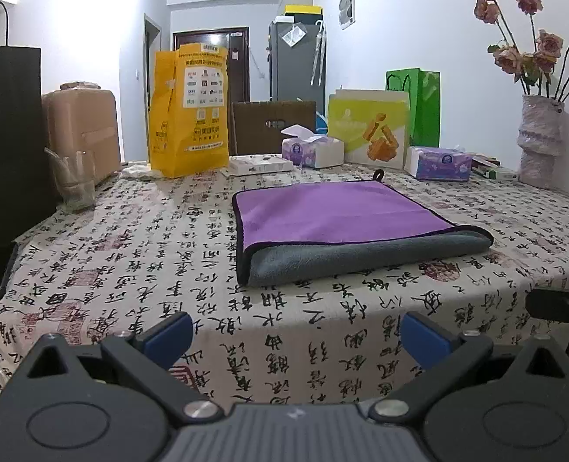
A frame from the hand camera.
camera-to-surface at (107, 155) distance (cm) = 72
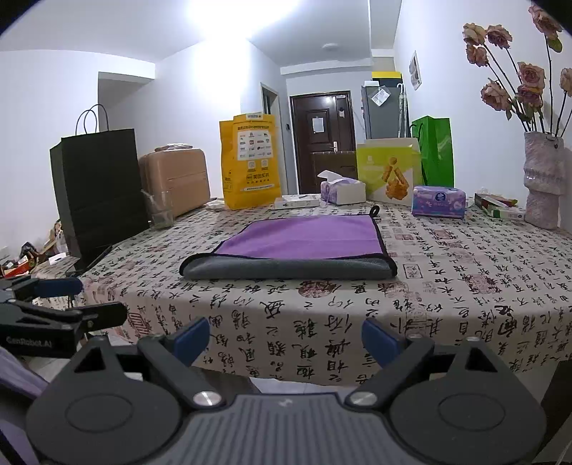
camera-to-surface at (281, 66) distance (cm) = 401
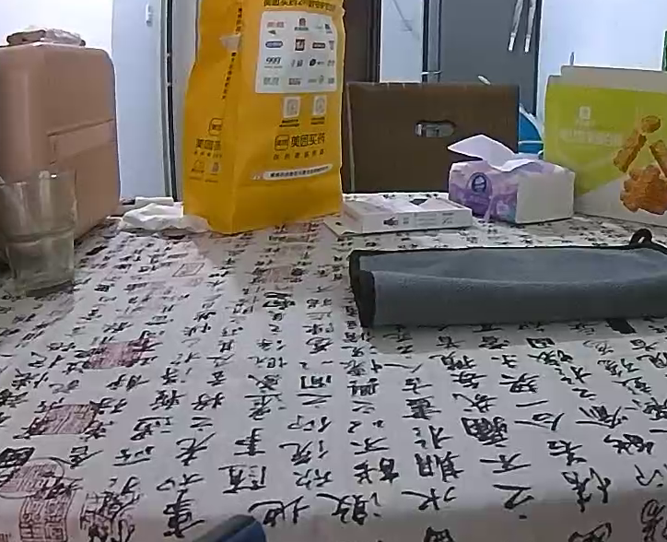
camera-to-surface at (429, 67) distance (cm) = 344
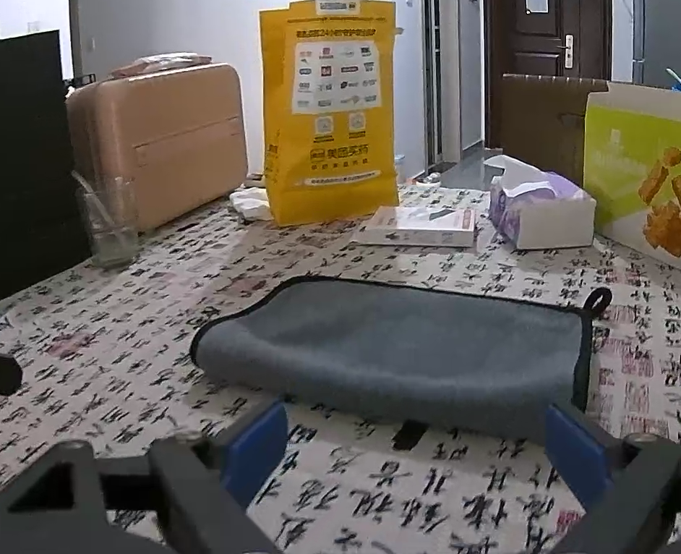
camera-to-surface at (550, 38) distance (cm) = 422
